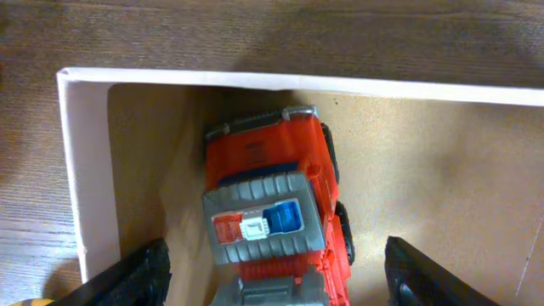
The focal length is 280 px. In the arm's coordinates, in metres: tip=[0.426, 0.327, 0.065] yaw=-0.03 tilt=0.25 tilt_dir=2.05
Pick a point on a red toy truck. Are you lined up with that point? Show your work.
Red toy truck: at (272, 195)
Going straight down, the gripper lands at: (269, 252)
Gap right in the picture ≈ 0.000 m
Gap up in the picture ≈ 0.019 m
Picture right, in the arm's axes = (cos(yaw), sin(yaw)) = (cos(-0.03), sin(-0.03)) = (1.000, -0.030)
Picture up, in the arm's axes = (-sin(yaw), cos(yaw)) = (0.030, 1.000)
Move = gap right * picture right + gap up * picture up = 0.000 * (1.000, -0.030) + 0.019 * (0.030, 1.000) = (0.001, 0.019) m
Target = tip + move = (0.426, 0.327) + (0.001, 0.019) = (0.427, 0.346) m
Distance to move = sqrt(0.001^2 + 0.019^2) = 0.019 m
Lined up (within 0.02 m)? 0.019 < 0.02, so yes
